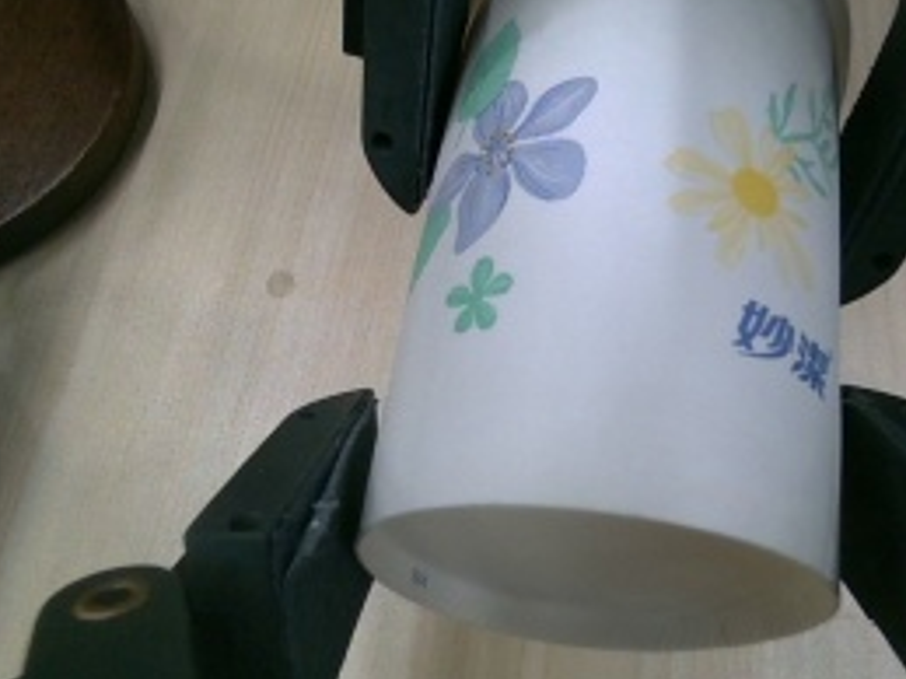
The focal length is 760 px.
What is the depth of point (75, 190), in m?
0.165
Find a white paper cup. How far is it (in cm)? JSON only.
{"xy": [606, 491], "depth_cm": 5.9}
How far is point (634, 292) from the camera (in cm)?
6.5
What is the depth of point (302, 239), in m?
0.174
